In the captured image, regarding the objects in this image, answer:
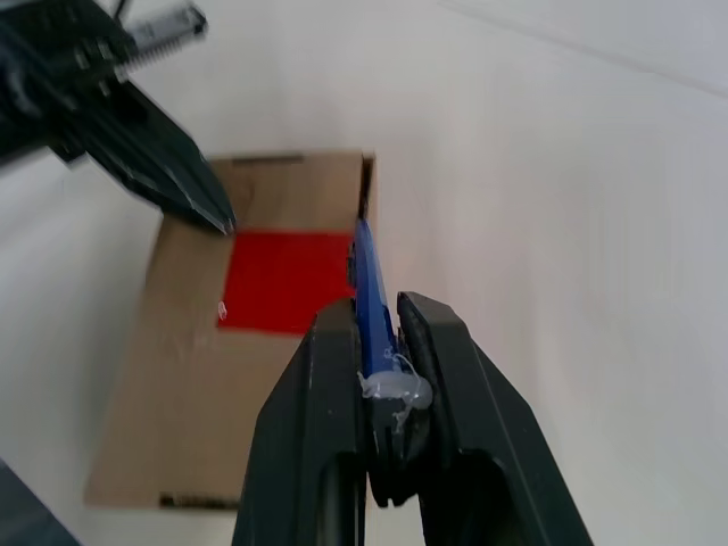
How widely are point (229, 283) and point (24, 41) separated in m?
0.103

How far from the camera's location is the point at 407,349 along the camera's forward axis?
0.253 feet

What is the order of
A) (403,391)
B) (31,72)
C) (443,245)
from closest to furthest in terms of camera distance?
1. (403,391)
2. (31,72)
3. (443,245)

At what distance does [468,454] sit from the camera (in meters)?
0.055

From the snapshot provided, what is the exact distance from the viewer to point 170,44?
6.83 inches

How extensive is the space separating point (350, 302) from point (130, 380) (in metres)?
0.114

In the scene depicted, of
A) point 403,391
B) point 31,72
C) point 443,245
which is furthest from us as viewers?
point 443,245

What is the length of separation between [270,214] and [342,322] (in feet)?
0.383

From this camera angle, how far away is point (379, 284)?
95 millimetres

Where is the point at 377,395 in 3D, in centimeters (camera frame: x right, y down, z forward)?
(0.3, 1.8, 6.5)

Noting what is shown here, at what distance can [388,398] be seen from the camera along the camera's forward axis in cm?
6.4

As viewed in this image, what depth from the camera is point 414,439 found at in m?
0.062

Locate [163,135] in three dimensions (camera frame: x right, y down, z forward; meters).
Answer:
(-0.075, -0.052, 0.172)

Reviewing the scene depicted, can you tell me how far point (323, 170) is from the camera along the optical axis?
195 millimetres

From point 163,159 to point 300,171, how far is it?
0.184 ft

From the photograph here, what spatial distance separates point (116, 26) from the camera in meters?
0.162

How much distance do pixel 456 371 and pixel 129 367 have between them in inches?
5.56

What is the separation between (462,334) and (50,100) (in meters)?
0.162

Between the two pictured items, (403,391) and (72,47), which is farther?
(72,47)

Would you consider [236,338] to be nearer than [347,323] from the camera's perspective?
No

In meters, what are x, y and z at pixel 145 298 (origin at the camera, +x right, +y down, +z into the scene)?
(-0.084, 0.010, 0.176)

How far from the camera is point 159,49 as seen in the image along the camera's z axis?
0.563ft
